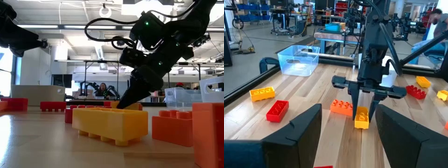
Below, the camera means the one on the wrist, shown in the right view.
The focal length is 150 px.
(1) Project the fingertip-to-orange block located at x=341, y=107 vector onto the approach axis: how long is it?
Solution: 265 millimetres
